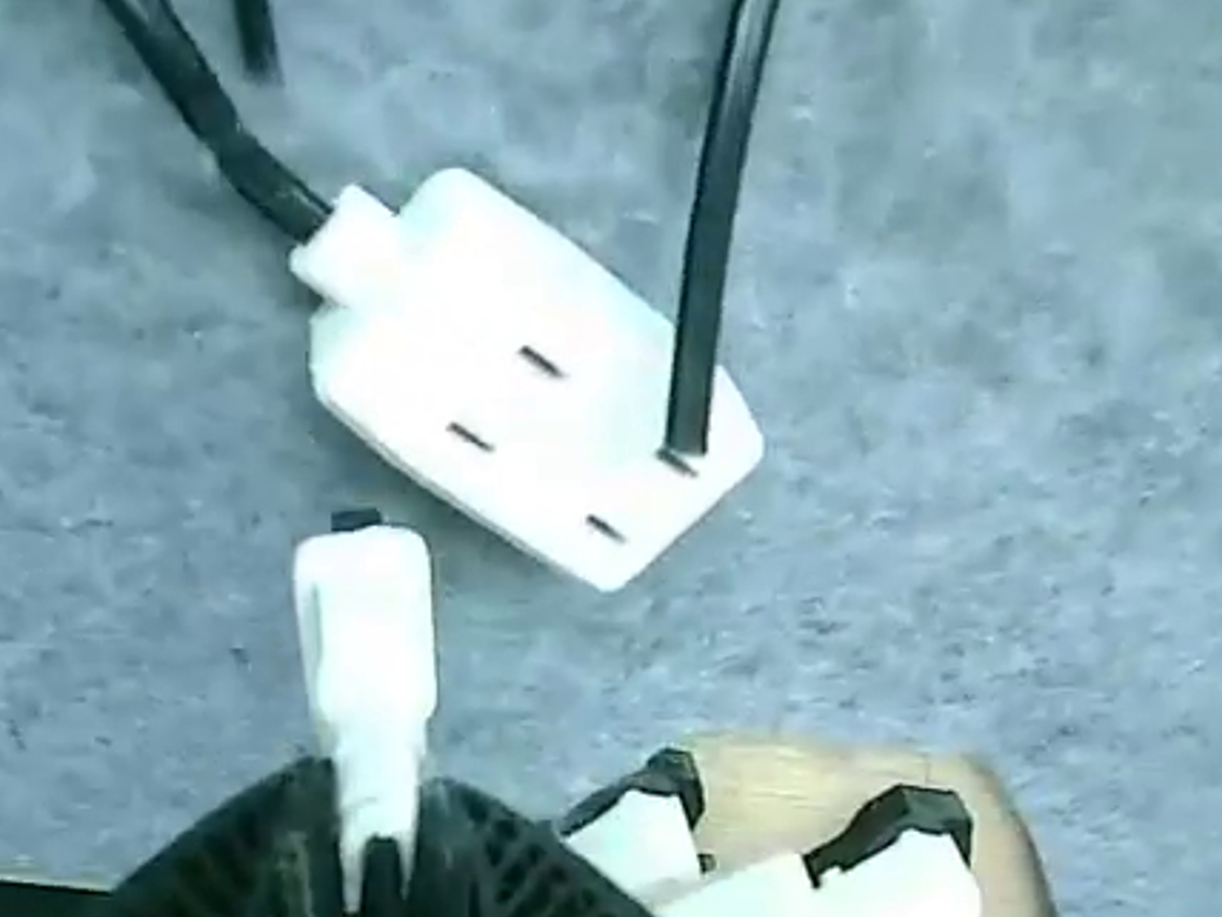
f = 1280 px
(1) how far away is the outlet socket from the camera in this shot
Solution: about 14.6 cm
(2) how far away is the white two-prong plug from the camera in this shot
Solution: about 13.8 cm
(3) width of the outlet socket?
Solution: about 3.2 cm
(4) dist the outlet socket at x=515, y=412 to the white two-prong plug at x=364, y=624?
Solution: about 3.0 cm
